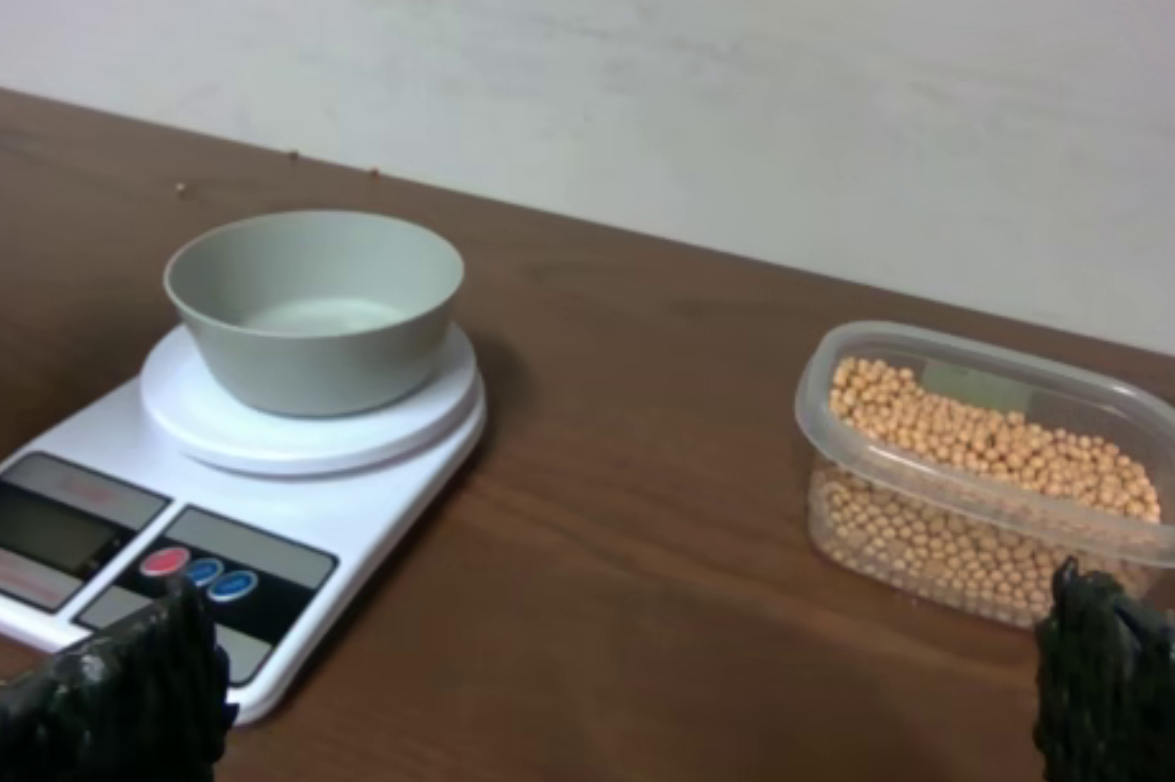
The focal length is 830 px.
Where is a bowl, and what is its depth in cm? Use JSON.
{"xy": [309, 291], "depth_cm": 39.2}
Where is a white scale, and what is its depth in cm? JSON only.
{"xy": [220, 492], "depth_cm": 31.1}
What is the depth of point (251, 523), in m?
0.300
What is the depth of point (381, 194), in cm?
64.3
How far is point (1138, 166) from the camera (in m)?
0.522
